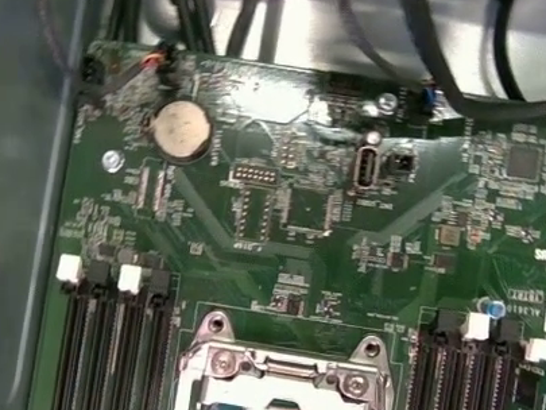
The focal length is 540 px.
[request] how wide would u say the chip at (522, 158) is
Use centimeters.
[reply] The chip at (522, 158): about 1.2 cm.
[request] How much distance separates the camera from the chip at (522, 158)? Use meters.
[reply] The camera is 0.192 m from the chip at (522, 158).
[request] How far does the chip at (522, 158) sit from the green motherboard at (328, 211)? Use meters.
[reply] Best guess: 0.073 m.
